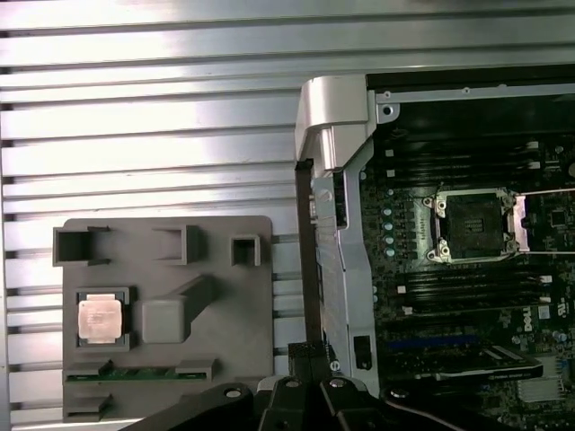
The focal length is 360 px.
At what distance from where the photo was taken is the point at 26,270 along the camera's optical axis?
1.236 ft

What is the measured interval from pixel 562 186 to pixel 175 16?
0.454 meters

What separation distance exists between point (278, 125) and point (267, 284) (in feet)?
0.561

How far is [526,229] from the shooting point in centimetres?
35.7

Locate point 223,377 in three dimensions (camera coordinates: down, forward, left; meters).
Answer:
(0.165, 0.370, 0.065)

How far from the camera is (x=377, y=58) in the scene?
0.391 meters

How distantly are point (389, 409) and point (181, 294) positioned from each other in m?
0.190

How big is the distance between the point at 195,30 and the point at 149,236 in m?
0.229

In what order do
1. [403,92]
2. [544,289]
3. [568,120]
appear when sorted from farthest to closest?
[544,289] > [568,120] > [403,92]

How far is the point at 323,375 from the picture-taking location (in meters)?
0.132

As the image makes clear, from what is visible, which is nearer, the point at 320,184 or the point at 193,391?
the point at 320,184

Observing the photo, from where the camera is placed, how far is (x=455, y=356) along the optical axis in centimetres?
32.0

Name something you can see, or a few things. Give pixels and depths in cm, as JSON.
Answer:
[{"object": "tray", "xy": [225, 306], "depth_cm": 37.4}, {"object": "case", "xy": [472, 225], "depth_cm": 36.5}, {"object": "cpu", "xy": [100, 318], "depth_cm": 35.5}]

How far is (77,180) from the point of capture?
15.00 inches

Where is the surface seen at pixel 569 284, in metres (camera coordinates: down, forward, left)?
(0.068, 0.369, -0.297)

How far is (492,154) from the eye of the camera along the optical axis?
1.206ft

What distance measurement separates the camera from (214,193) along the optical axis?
383 millimetres

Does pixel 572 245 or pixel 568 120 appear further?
pixel 572 245
